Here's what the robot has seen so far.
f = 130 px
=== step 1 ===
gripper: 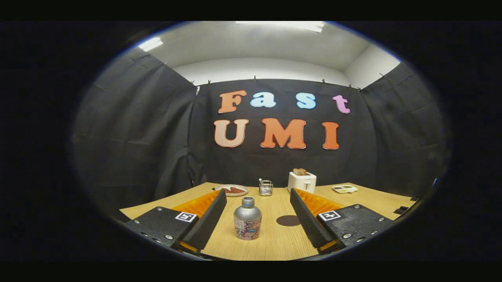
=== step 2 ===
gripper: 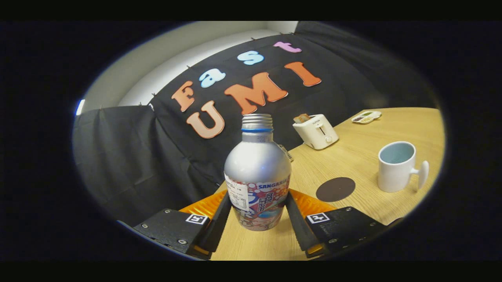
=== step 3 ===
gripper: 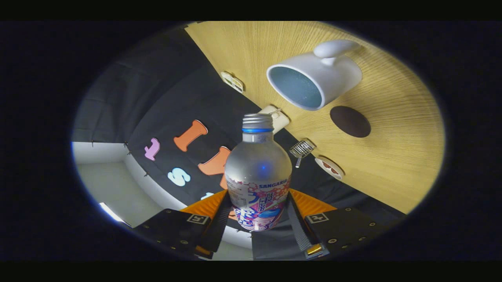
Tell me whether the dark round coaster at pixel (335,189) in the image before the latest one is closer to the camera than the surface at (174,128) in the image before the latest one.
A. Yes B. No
A.
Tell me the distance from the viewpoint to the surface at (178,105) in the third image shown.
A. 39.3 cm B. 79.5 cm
B.
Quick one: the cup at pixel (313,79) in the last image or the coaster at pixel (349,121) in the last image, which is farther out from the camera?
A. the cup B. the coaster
B.
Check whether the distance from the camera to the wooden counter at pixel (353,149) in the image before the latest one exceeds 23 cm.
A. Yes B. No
A.
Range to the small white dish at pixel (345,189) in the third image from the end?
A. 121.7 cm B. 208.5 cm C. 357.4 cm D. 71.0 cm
D.
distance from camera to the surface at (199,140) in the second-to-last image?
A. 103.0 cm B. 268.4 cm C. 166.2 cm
A.
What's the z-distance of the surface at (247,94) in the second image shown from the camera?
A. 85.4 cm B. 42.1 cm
A.
